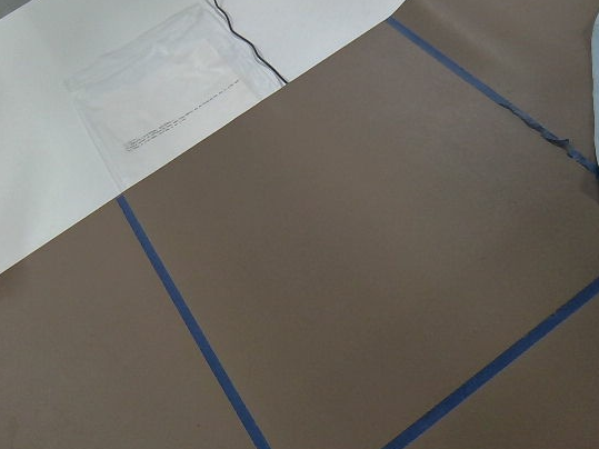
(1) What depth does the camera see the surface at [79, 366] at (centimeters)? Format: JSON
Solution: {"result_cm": 51.1}
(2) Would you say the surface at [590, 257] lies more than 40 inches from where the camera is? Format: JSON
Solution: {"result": false}
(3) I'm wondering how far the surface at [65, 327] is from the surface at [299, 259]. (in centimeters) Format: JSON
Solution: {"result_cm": 25.5}
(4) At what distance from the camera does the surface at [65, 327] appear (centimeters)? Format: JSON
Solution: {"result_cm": 53.6}
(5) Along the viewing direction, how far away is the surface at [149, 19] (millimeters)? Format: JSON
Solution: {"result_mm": 939}
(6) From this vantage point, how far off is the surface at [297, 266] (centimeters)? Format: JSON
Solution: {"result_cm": 51.6}
